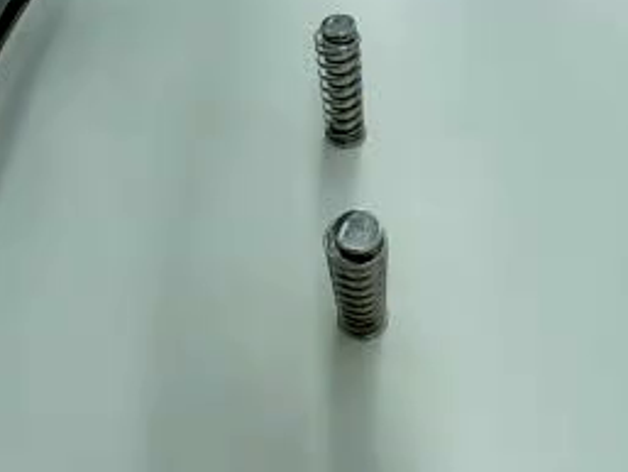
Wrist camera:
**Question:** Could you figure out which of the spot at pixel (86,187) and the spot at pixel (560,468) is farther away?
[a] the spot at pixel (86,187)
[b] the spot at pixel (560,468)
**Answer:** [a] the spot at pixel (86,187)

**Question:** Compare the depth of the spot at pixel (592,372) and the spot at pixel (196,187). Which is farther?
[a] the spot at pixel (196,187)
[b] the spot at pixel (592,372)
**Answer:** [a] the spot at pixel (196,187)

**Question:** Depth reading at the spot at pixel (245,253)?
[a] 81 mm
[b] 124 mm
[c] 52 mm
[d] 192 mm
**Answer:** [d] 192 mm

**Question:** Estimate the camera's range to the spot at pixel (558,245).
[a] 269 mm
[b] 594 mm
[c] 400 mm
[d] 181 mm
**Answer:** [d] 181 mm

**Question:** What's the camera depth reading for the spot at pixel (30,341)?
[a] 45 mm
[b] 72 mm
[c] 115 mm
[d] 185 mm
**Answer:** [d] 185 mm

